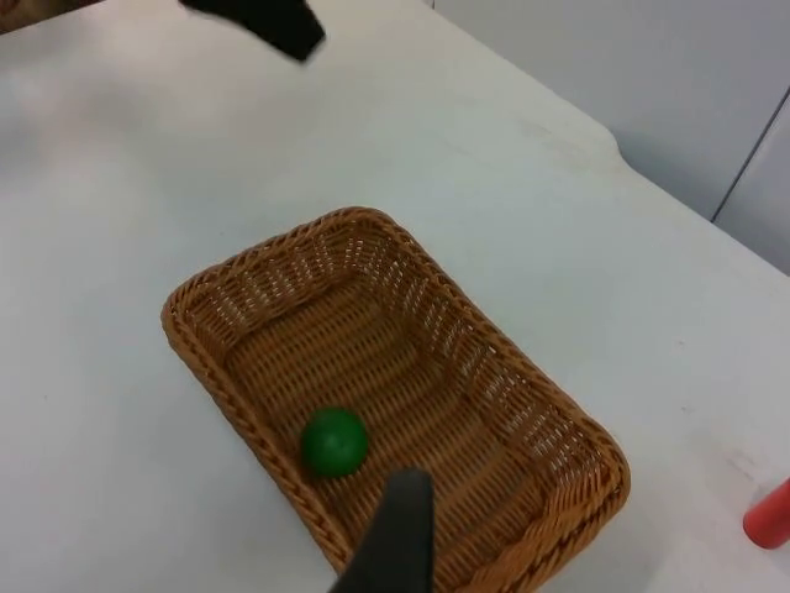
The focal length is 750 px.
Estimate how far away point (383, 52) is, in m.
0.84
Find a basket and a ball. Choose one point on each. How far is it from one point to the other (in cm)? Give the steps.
Basket: pixel (531, 408), depth ≈ 51.4 cm
Ball: pixel (332, 441), depth ≈ 48.3 cm
Offset in the image plane ≈ 13.4 cm
Depth offset = 51.4 − 48.3 = 3.1 cm
Distance = √(offset in the image plane² + depth offset²) = √(13.4² + 3.1²) = 13.8 cm
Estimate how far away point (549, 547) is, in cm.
43.4
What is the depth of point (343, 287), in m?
0.61
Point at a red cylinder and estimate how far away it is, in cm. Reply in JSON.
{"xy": [768, 514], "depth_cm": 49.6}
